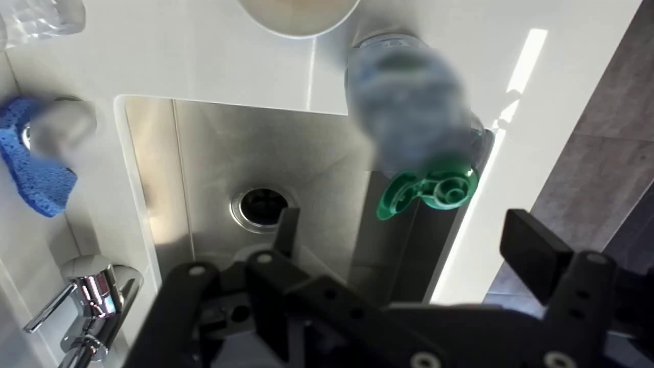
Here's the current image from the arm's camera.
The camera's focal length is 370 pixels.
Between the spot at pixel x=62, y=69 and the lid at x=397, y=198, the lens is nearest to the lid at x=397, y=198.
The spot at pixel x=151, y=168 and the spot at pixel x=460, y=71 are four hundred eighty-six millimetres apart.
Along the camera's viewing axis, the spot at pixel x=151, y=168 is six hundred six millimetres out.
